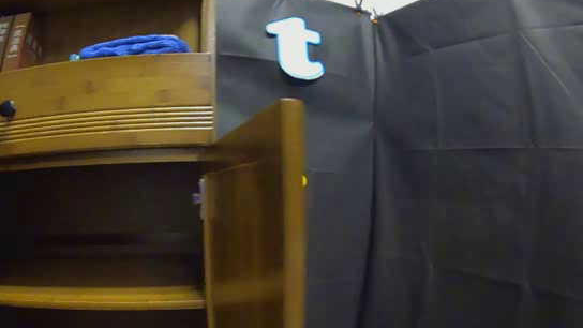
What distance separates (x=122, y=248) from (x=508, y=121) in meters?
1.078

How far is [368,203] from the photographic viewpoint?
1258 mm

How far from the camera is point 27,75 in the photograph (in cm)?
36.5

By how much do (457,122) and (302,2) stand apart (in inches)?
30.96

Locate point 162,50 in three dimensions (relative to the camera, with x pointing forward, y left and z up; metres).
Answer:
(0.510, 0.201, 0.220)

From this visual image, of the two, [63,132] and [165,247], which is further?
[165,247]

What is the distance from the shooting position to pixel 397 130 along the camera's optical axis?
47.67 inches

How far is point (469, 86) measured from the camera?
3.090ft

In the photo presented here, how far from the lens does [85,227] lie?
691 mm

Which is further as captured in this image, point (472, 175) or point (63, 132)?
point (472, 175)

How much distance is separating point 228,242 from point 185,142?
183 mm

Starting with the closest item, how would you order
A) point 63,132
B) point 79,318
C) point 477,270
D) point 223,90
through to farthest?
point 63,132, point 79,318, point 477,270, point 223,90

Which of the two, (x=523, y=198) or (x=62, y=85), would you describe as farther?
(x=523, y=198)

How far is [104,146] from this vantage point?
1.296 feet

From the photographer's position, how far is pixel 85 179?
2.302 ft

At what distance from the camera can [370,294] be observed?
3.901 feet

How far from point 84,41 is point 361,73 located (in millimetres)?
981

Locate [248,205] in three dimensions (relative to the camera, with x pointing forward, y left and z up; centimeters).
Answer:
(24.7, 3.2, -3.4)

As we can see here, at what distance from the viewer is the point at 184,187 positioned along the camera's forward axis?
79.1cm

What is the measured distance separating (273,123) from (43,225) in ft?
2.471

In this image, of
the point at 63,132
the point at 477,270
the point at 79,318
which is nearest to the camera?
the point at 63,132

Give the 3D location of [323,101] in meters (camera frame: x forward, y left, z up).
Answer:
(1.216, -0.117, 0.258)

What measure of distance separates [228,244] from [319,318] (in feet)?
3.345
